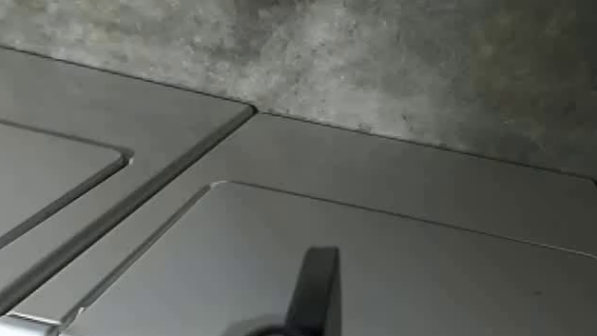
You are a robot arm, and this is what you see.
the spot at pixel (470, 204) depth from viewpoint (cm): 109
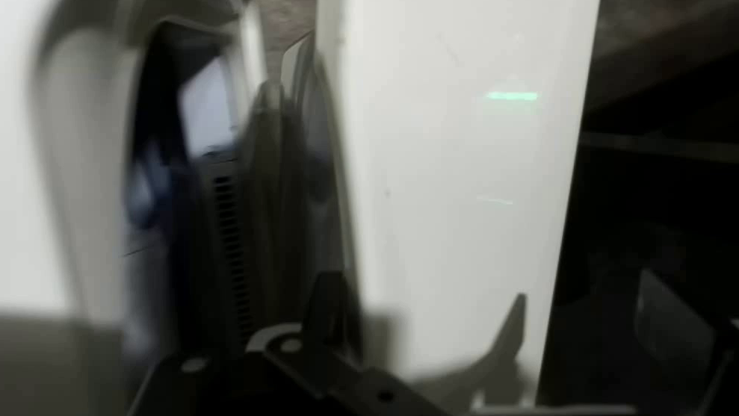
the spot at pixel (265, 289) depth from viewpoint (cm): 57
